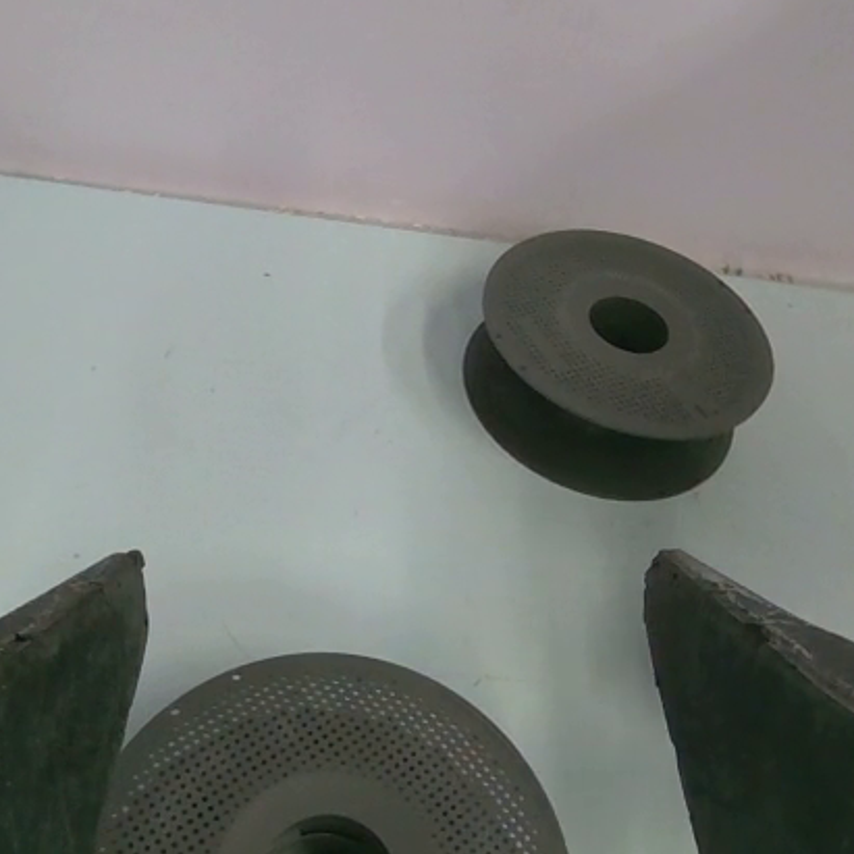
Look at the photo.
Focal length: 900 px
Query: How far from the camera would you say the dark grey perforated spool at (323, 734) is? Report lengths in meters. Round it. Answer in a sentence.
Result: It's about 0.38 m away.
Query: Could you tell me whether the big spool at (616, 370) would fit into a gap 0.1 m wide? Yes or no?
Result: No
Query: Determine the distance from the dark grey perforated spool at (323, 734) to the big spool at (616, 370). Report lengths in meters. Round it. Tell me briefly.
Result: Straight line: 0.30 m.
